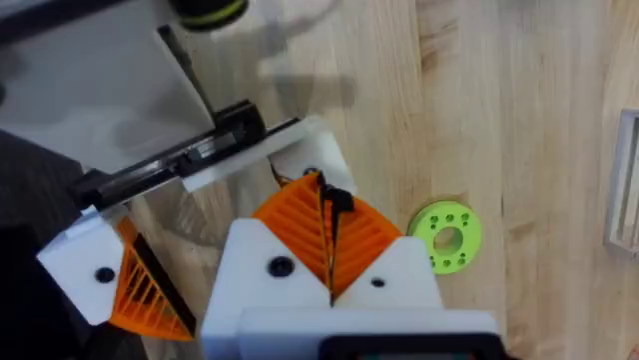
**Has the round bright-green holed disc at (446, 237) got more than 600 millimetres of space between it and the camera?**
No.

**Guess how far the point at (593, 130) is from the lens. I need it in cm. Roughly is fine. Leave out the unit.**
45

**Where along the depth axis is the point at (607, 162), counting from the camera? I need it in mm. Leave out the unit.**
463

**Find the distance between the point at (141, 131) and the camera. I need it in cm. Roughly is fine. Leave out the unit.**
16

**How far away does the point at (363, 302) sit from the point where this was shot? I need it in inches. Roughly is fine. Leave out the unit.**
5

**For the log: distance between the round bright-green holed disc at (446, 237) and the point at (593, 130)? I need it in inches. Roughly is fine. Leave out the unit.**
9

